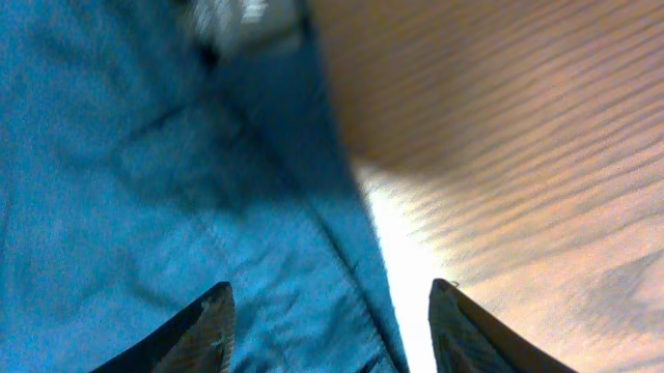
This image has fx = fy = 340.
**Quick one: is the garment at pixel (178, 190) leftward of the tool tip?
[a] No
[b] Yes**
b

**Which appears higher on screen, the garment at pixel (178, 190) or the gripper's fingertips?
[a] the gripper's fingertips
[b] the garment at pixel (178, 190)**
b

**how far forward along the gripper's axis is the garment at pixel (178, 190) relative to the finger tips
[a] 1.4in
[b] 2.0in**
b

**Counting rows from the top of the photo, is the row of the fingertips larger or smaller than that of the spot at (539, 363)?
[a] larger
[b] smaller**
b

